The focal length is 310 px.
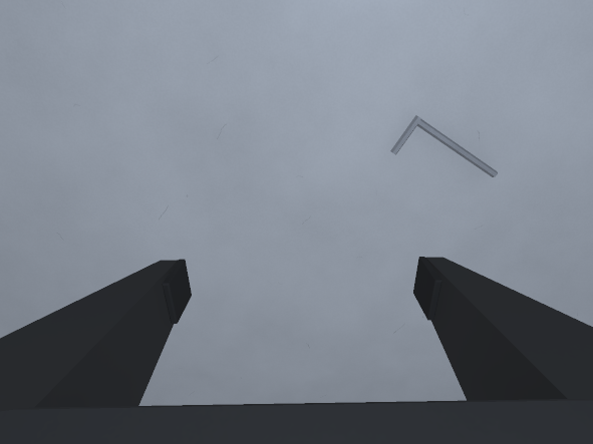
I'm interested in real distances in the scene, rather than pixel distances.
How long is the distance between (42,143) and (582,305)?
308 mm

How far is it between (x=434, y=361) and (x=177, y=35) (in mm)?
234

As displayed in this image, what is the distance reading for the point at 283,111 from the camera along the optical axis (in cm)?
13.9

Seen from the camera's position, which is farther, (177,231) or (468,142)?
(177,231)

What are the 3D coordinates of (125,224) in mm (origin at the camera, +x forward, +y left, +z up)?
(164, 89, -1)

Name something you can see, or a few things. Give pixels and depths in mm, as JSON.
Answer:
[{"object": "hex key", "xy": [443, 140], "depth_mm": 140}]

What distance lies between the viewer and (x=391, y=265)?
0.17 metres

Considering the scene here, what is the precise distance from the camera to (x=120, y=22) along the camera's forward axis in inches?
4.93

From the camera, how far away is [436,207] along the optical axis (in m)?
0.16

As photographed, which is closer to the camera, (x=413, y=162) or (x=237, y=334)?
(x=413, y=162)

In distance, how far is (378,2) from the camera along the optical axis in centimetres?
12.0

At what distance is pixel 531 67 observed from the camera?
0.13m

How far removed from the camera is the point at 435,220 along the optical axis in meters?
0.16

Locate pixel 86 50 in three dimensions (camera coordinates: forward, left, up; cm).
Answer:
(13.0, 8.7, 7.2)

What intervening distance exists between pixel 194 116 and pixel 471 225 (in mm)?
150

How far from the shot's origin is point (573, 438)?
1.42 inches

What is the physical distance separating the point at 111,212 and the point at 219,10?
11.0 centimetres

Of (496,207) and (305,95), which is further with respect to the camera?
(496,207)
